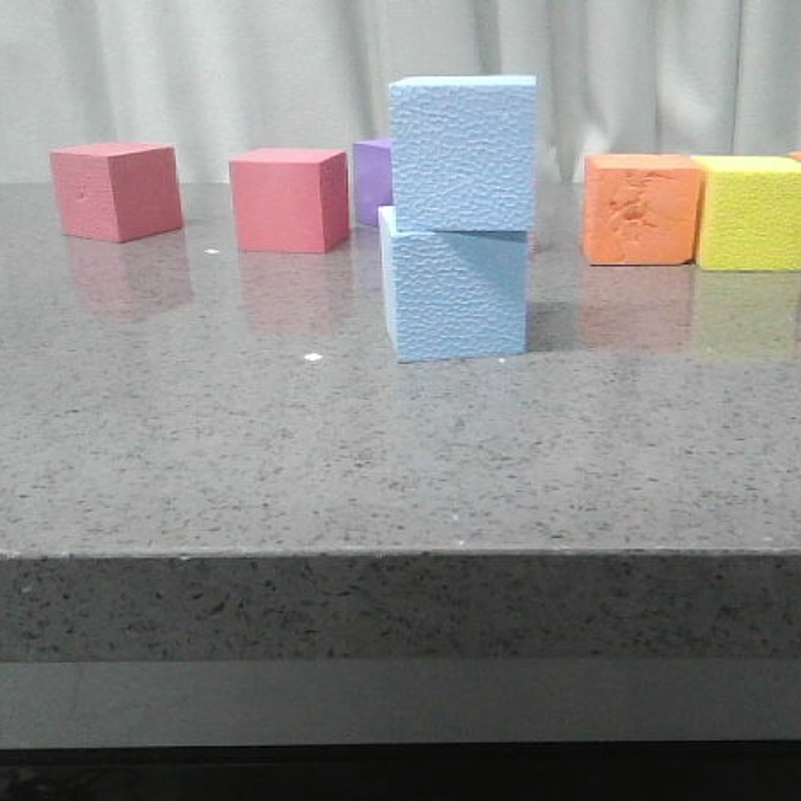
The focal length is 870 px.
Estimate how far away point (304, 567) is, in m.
0.26
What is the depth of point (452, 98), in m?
0.35
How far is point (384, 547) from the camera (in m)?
0.26
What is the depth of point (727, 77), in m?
0.80
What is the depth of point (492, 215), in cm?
36.7
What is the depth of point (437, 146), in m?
0.36
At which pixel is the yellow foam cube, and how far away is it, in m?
(755, 210), 0.517 m
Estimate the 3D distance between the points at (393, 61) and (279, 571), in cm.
65.0
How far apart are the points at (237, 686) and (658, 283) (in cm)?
36.6
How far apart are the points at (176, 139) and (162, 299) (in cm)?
26.5
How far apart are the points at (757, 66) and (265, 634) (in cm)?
73.7
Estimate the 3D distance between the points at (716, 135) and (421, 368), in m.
0.56
